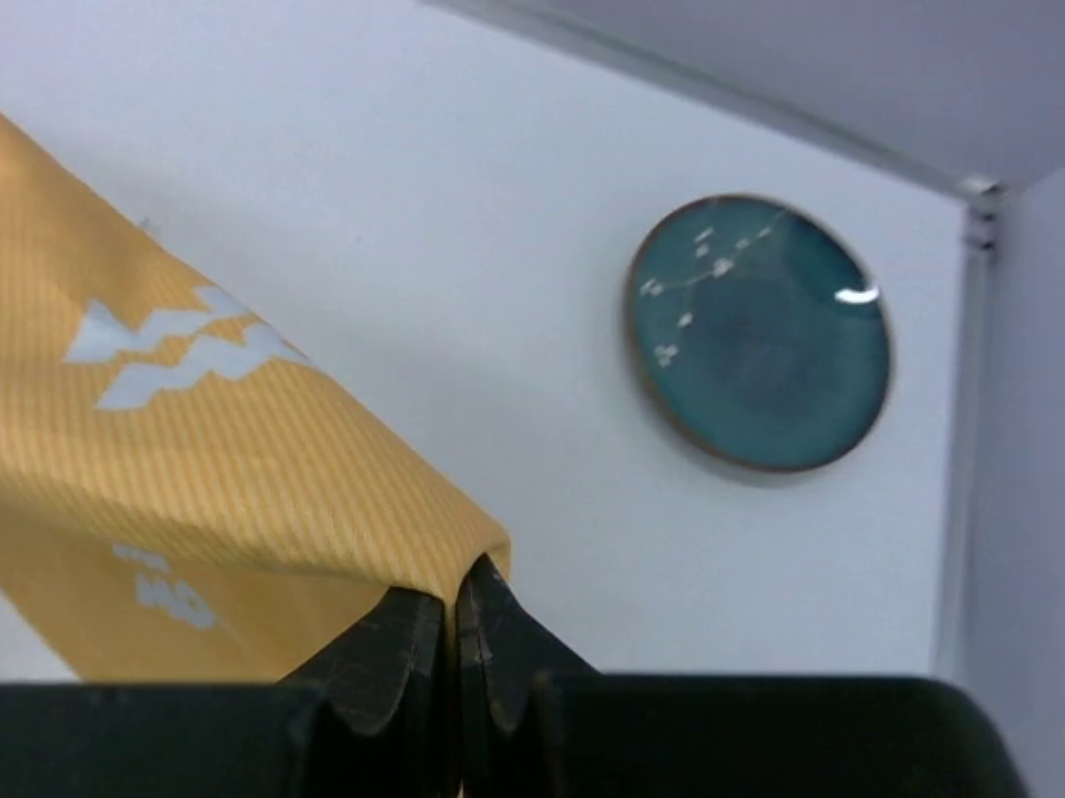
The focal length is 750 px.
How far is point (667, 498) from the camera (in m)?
0.525
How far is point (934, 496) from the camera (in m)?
0.567
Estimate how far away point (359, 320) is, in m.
0.509
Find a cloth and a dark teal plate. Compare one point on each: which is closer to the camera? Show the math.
Cloth: at (229, 477), depth: about 12.7 cm
Dark teal plate: at (763, 341), depth: about 55.7 cm
Depths: 12.7 < 55.7
Closer: cloth
